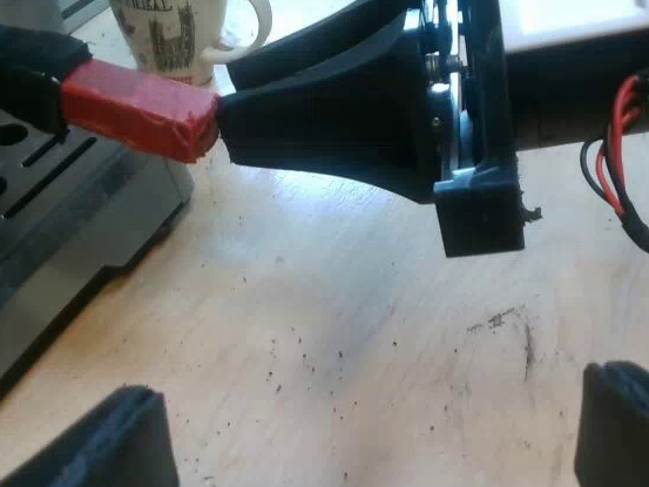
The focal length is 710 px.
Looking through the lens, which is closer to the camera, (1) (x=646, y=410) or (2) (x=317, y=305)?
(1) (x=646, y=410)

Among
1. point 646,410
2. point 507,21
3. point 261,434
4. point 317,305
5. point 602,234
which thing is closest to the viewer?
point 646,410

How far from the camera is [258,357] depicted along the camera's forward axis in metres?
0.341

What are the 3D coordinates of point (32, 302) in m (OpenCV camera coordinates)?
(-0.125, 0.025, 0.312)

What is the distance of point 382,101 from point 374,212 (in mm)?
223

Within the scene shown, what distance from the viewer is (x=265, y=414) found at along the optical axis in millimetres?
317

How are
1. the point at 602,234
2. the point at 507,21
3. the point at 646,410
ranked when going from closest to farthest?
1. the point at 646,410
2. the point at 507,21
3. the point at 602,234

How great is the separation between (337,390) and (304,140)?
149 millimetres

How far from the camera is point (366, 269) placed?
386 millimetres

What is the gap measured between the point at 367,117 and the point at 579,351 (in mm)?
206

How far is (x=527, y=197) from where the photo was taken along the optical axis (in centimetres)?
43.8

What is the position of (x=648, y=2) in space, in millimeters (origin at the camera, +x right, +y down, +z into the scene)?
(79, -59, 175)

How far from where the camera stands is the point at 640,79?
18.1cm

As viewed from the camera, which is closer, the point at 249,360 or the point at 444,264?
the point at 249,360

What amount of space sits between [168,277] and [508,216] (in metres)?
0.245

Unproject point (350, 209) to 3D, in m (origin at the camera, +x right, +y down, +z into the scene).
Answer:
(0.015, -0.020, 0.423)

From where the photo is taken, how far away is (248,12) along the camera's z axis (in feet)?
1.951

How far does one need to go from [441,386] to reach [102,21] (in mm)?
393

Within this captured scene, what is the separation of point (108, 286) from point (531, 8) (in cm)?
26.2

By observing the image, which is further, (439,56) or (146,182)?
(146,182)

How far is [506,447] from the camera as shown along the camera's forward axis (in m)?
0.310

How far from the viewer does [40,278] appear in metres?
0.315

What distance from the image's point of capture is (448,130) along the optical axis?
0.625 feet
